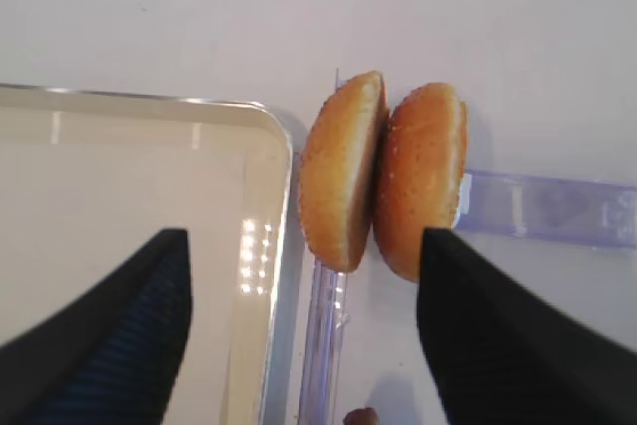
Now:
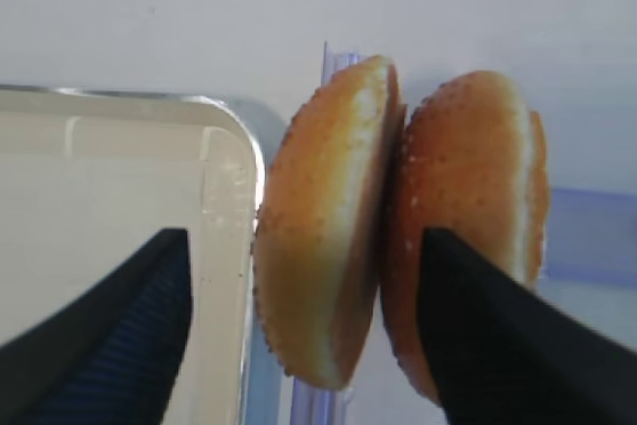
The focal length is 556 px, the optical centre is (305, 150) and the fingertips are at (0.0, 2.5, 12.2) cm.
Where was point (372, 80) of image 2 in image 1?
[372, 81]
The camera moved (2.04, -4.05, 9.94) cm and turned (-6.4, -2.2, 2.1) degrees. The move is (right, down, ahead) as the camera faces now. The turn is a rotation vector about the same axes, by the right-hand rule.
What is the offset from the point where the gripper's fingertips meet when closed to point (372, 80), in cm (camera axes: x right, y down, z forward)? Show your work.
Same point in image 1: (372, 81)
Lens distortion: small
Corrected for the turn = (372, 81) rotated by (6.4, 2.2, -2.1) degrees = (392, 13)
Disparity in y = 13 - 80 = -67 px
Pixels from centre = 13 - 150 = -137 px
Depth = (focal length · move down - pixels from centre · move ahead) / disparity = (556 · (-4.05) - (-137) · 9.94) / (-67) = (-2251.8 - (-1361.78)) / (-67) = -890.02 / (-67) = 13.3 cm
Right of the camera = (x - centre x) · depth / focal length = (372 - 305) · 13.3 / 556 = 1.6 cm
Down from the camera = (y - centre y) · depth / focal length = (80 - 150) · 13.3 / 556 = -1.7 cm
Offset = (right, down, depth) - fingertips = (1.6, -1.7, 13.3) - (0.0, 2.5, 12.2) = (1.6, -4.2, 1.1) cm
Is that point where the fingertips would close? no
